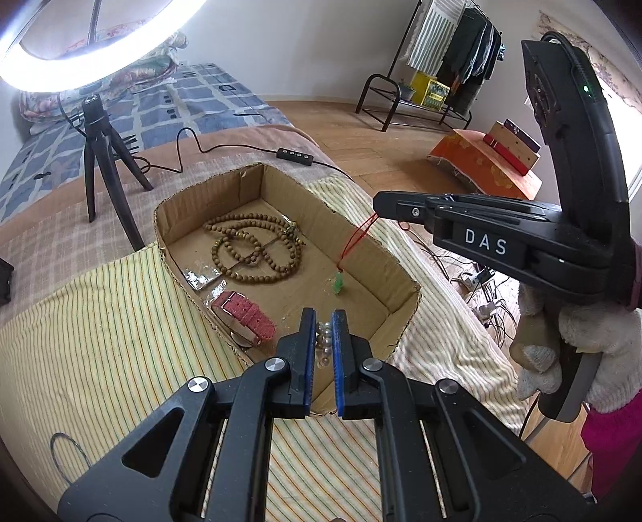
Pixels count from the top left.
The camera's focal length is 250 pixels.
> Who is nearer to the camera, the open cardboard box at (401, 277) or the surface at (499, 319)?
The open cardboard box at (401, 277).
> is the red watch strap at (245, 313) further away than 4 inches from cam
Yes.
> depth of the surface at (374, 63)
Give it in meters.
1.591 meters.
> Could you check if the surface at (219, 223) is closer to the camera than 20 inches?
Yes.
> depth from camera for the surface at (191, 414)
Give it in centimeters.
5.2 centimeters.
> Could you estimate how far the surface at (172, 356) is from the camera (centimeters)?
19.3 centimeters.
